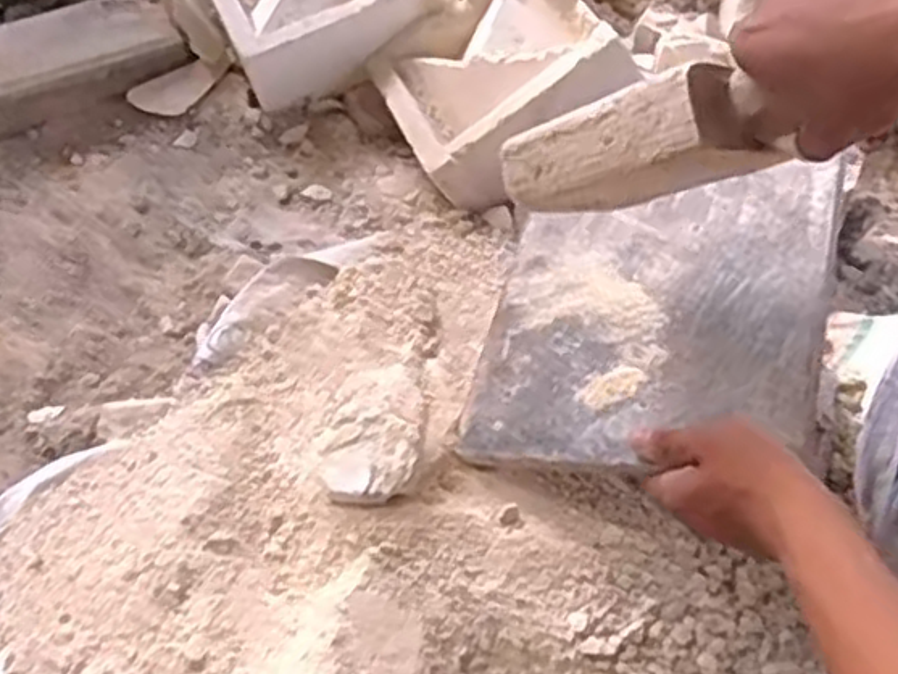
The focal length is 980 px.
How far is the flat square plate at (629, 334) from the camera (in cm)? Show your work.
Edge pixels: (493, 317), (828, 317)
Physical span ≈ 23.1 cm
Apparent span = 828 - 493 = 335 px
Distance = focal length · physical span / apparent span = 980 · 23.1 / 335 = 67.6 cm
